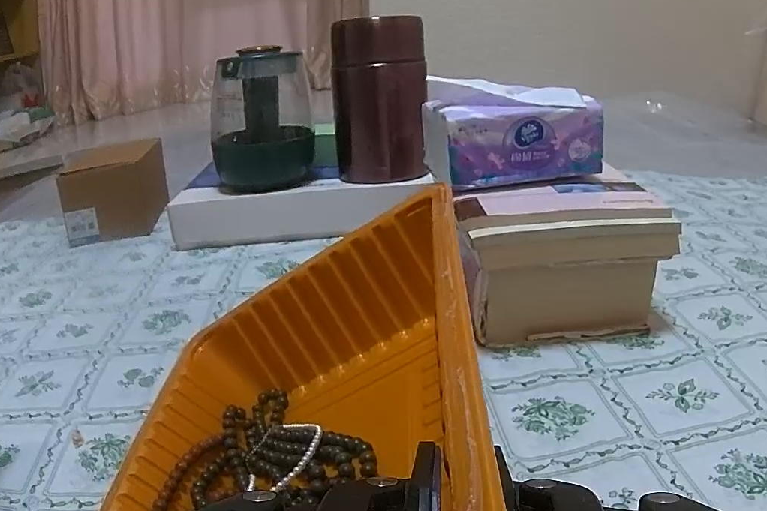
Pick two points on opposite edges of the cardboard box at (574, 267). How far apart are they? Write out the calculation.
Real size ≈ 12.5 cm
Edge pixels: (562, 183), (585, 336)
Size in pixels = √((585 − 562)² + (336 − 183)²) = 155 px
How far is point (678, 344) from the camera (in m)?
0.430
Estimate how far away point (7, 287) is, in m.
0.509
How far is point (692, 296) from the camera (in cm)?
49.8
